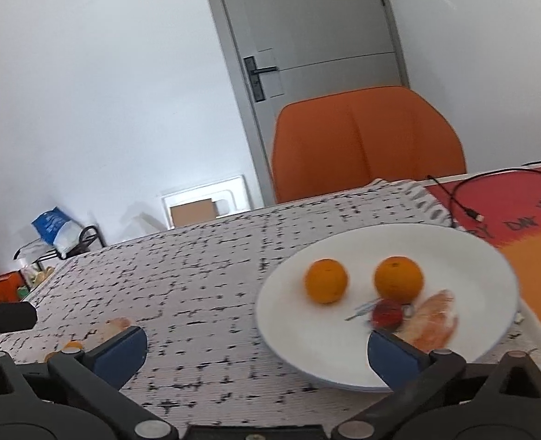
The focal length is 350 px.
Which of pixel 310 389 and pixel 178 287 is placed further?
pixel 178 287

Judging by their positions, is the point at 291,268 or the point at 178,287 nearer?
the point at 291,268

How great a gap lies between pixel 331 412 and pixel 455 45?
132.8cm

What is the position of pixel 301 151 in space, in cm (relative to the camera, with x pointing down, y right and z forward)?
(-15.7, 7.1, 78.4)

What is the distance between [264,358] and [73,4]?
2.141m

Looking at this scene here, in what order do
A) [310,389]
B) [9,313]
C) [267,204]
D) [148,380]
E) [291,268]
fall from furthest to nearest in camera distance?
1. [267,204]
2. [291,268]
3. [148,380]
4. [310,389]
5. [9,313]

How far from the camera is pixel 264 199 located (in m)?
1.865

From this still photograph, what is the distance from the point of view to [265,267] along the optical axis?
0.397m

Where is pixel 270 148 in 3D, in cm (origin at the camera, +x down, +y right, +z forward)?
(-37.1, 0.1, 177.1)

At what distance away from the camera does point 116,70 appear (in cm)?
162.8

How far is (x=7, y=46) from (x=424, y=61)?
2.390m

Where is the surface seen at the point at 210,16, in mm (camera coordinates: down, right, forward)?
(-1047, -293, 1530)

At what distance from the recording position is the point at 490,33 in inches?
31.47

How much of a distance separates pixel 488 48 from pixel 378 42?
817 mm

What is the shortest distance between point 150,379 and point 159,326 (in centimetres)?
7.8

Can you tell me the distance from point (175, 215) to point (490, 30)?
1.706 m

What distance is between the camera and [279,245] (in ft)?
1.448

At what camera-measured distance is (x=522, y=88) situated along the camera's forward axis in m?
0.748

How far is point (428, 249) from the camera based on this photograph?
30.1cm

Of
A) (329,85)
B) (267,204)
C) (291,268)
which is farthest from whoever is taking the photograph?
(267,204)

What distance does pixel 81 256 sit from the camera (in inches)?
24.60

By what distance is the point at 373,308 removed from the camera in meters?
0.256

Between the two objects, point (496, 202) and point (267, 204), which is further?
point (267, 204)
